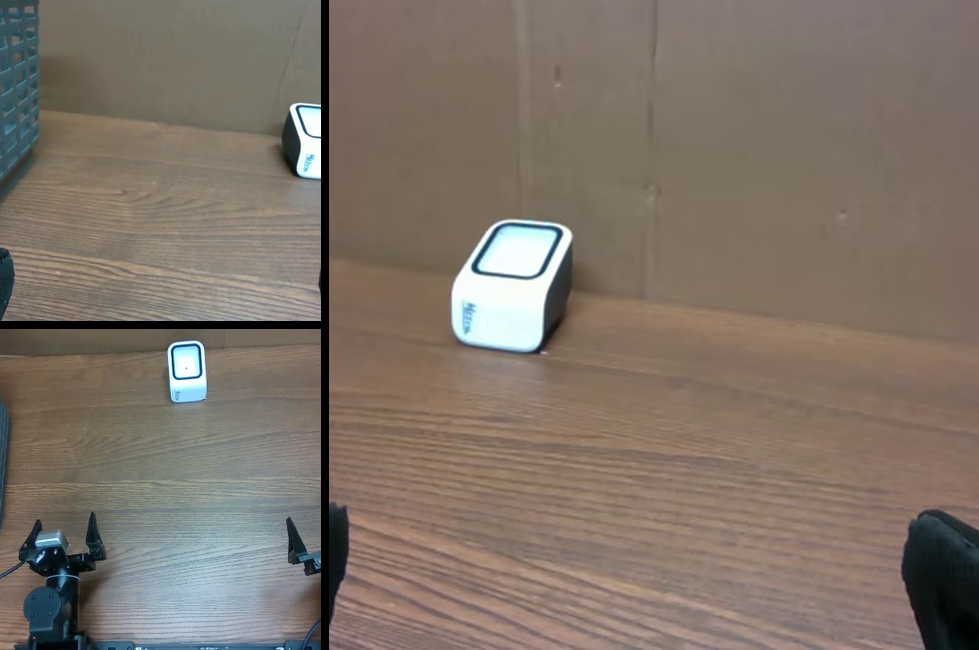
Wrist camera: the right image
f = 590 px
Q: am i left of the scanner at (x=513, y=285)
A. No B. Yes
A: A
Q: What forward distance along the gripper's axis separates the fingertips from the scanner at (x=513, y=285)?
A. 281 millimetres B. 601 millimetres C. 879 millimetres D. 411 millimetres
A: D
